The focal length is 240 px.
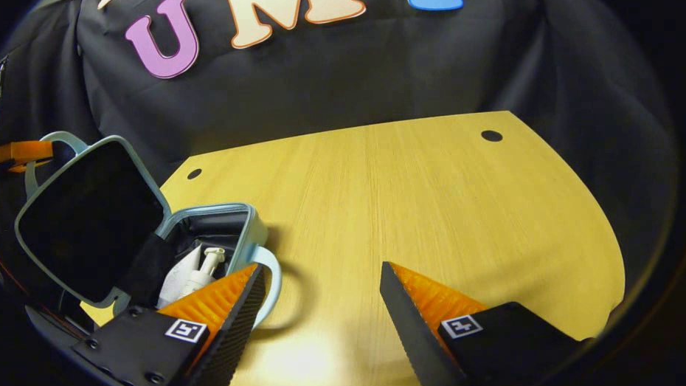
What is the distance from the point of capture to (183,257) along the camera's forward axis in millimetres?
374

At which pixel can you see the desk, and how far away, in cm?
(439, 197), 40.8 cm

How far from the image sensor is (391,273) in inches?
5.33

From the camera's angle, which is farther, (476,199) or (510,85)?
(510,85)

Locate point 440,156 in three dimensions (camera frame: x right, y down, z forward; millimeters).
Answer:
(222, -88, 497)

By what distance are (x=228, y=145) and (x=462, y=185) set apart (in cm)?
72.6

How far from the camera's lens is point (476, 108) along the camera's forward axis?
605mm

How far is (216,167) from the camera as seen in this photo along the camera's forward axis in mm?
647

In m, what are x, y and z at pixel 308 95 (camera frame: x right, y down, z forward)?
(-0.092, -0.307, 0.605)

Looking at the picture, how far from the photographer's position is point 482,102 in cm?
59.0

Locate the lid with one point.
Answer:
(88, 218)

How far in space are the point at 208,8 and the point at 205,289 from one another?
0.753 meters

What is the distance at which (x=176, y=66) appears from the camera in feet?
1.634

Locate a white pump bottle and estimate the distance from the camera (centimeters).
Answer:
[192,274], 31.4 centimeters

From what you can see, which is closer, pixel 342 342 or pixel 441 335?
pixel 441 335

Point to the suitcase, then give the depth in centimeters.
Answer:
(211, 233), 40.4 centimeters

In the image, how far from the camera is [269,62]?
0.526 meters

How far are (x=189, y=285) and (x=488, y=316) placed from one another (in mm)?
396

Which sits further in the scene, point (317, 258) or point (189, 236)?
point (189, 236)

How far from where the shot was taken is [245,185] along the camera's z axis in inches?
21.33

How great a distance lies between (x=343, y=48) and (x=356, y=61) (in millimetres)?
54
